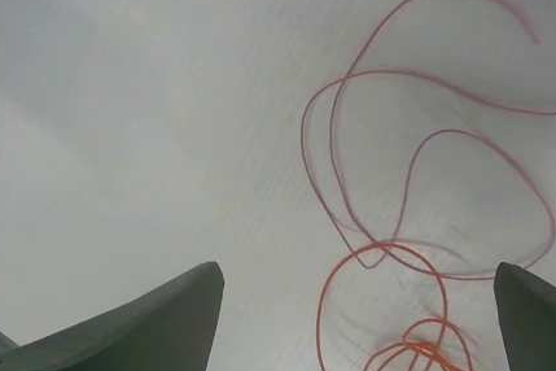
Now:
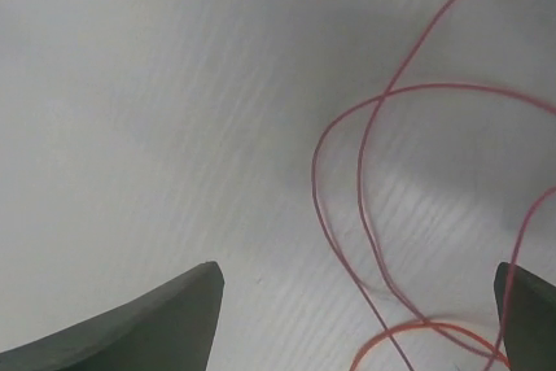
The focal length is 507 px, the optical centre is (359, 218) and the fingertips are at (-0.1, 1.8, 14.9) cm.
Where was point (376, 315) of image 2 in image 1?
[344, 241]
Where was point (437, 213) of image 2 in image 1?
[382, 160]
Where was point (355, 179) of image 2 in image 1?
[328, 139]
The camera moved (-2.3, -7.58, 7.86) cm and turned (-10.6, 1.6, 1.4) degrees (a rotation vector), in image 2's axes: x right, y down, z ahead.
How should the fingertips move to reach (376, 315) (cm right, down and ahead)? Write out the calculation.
In image 1: (344, 241)
Lens distortion: small
Corrected for the turn = (344, 241) rotated by (10.6, -1.6, -1.4) degrees = (329, 147)
Shift in y = 147 - 315 = -168 px
Pixels from centre = 147 - 218 = -71 px
Depth = (focal length * move down - pixels from centre * move ahead) / shift = (507 * (-7.58) - (-71) * 7.86) / (-168) = (-3843.06 - (-558.06)) / (-168) = -3285 / (-168) = 19.6 cm
Right of the camera = (x - centre x) * depth / focal length = (376 - 359) * 19.6 / 507 = 0.7 cm
Down from the camera = (y - centre y) * depth / focal length = (315 - 218) * 19.6 / 507 = 3.7 cm
From the fingertips = (right, down, depth) - fingertips = (0.7, 3.7, 19.6) - (-0.1, 1.8, 14.9) = (0.8, 1.9, 4.7) cm
If I closed now, would that point be between the fingertips? no
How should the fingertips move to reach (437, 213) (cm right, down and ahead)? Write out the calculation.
In image 1: (382, 160)
Lens distortion: small
Corrected for the turn = (382, 160) rotated by (10.6, -1.6, -1.4) degrees = (366, 61)
Shift in y = 61 - 213 = -152 px
Pixels from centre = 61 - 218 = -157 px
Depth = (focal length * move down - pixels from centre * move ahead) / shift = (507 * (-7.58) - (-157) * 7.86) / (-152) = (-3843.06 - (-1234.02)) / (-152) = -2609.04 / (-152) = 17.2 cm
Right of the camera = (x - centre x) * depth / focal length = (437 - 359) * 17.2 / 507 = 2.6 cm
Down from the camera = (y - centre y) * depth / focal length = (213 - 218) * 17.2 / 507 = -0.2 cm
From the fingertips = (right, down, depth) - fingertips = (2.6, -0.2, 17.2) - (-0.1, 1.8, 14.9) = (2.7, -2.0, 2.3) cm
If I closed now, would that point be between the fingertips? no
